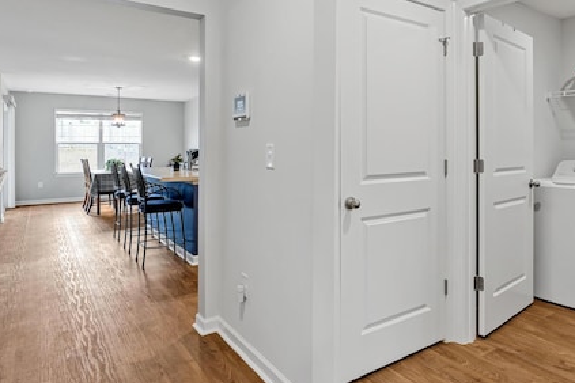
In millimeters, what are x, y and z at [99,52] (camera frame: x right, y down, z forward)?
(-2270, -1728, 5347)

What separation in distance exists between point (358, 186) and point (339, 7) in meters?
0.89

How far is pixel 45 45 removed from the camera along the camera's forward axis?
5076 millimetres

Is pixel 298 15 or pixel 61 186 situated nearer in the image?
pixel 298 15

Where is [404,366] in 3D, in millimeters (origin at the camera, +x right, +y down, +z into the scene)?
(646, 947, 2295)

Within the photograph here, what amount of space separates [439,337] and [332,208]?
4.11 feet

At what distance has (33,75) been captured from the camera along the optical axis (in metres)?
7.10

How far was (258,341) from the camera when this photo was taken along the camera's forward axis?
2333 millimetres

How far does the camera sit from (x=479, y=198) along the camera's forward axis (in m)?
2.42

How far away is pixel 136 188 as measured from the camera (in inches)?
203

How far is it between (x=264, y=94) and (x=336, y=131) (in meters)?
0.49

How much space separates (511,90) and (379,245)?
1.43 meters

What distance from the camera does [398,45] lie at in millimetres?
2159

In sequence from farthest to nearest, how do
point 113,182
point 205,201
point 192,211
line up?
point 113,182 → point 192,211 → point 205,201

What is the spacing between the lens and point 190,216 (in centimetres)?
462

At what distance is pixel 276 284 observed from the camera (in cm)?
214

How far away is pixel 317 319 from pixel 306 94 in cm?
98

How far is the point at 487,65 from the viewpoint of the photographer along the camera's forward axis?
93.3 inches

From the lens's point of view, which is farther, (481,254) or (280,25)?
(481,254)

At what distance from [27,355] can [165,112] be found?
27.3 ft

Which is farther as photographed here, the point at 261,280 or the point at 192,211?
the point at 192,211

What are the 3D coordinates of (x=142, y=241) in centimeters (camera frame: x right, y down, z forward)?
(-184, 62, 575)

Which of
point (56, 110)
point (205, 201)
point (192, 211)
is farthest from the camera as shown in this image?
point (56, 110)
